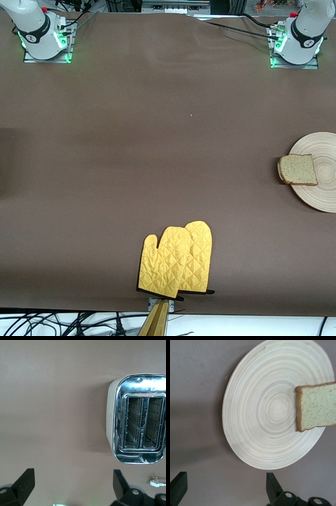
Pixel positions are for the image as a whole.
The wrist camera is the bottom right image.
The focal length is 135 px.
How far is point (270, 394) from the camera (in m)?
0.30
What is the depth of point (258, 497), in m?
0.40
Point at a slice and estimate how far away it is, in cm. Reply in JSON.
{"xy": [321, 406], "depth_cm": 32.2}
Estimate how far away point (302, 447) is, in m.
0.36
